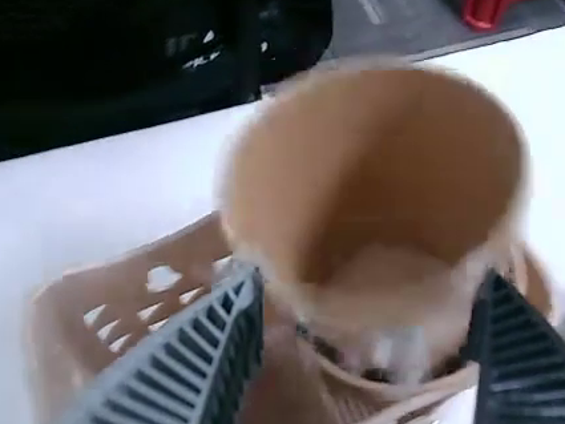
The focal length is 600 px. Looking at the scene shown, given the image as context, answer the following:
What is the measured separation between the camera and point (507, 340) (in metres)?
0.11

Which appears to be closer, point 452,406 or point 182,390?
point 182,390

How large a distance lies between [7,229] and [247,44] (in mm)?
320

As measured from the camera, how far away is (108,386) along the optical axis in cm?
9.6

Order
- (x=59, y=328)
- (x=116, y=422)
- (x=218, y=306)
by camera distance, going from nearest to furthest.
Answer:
(x=116, y=422), (x=218, y=306), (x=59, y=328)

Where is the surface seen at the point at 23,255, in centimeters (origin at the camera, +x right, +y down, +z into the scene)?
(-14.4, 2.4, 33.9)

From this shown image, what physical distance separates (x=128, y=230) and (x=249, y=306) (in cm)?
24.1

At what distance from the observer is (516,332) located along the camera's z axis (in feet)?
0.35

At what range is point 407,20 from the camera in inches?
52.40

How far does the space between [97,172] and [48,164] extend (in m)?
0.03

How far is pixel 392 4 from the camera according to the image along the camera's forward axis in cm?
134.7

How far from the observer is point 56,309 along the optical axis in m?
0.20

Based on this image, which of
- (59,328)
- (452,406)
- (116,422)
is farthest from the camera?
(452,406)

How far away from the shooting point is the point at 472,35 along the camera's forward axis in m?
1.32

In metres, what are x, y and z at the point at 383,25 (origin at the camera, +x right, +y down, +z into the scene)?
(0.226, -0.415, 1.323)

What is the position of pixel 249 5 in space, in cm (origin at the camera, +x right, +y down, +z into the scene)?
(-3.1, -19.3, 55.6)

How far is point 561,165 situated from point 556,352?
0.29 meters

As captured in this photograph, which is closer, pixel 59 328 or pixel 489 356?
pixel 489 356

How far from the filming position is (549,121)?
37.7cm

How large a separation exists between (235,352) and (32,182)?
0.29 meters

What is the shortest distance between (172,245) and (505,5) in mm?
1303

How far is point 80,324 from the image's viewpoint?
206 millimetres

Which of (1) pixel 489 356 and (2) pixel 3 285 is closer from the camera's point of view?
(1) pixel 489 356
